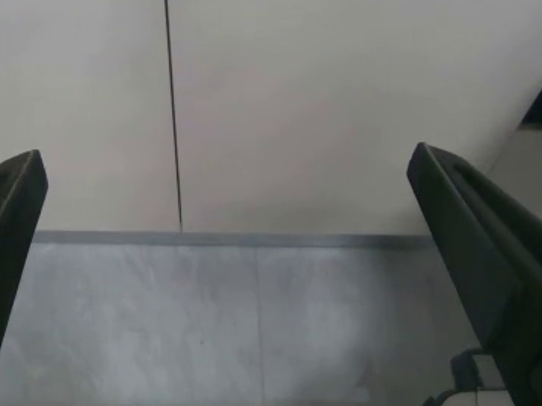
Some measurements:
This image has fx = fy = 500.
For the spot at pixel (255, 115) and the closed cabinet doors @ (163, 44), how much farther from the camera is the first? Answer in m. 0.087 meters
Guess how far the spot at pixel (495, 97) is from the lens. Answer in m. 0.577 meters
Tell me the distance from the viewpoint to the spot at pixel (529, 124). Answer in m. 0.615 meters
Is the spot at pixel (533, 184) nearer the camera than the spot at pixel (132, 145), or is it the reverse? the spot at pixel (132, 145)
